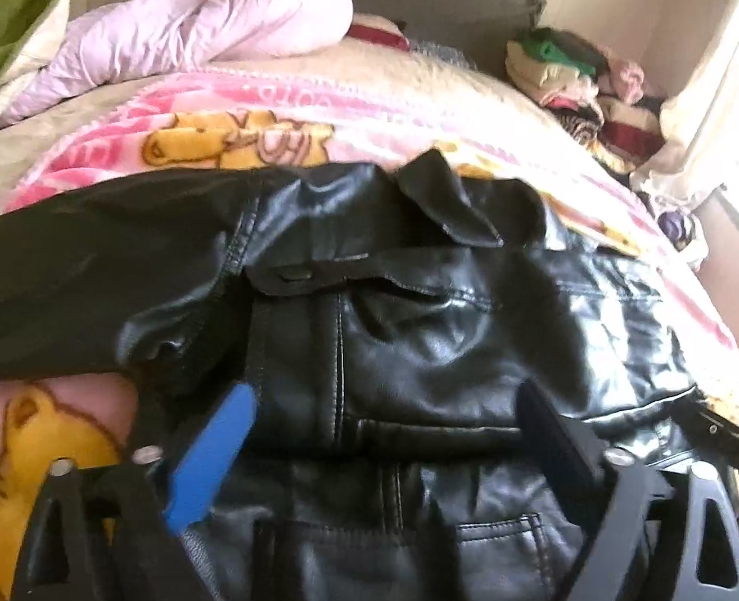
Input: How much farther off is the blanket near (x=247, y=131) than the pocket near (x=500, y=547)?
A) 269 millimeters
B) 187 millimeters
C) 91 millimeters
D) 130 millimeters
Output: B
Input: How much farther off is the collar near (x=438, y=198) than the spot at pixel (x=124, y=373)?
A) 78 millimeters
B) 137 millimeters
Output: B
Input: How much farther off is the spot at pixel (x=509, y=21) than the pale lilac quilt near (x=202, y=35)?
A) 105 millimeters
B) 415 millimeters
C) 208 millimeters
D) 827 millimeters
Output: D
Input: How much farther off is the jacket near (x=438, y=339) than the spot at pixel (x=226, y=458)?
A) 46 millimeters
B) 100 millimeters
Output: B
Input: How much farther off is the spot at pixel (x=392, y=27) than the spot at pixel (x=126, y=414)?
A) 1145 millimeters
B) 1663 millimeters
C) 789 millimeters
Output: A
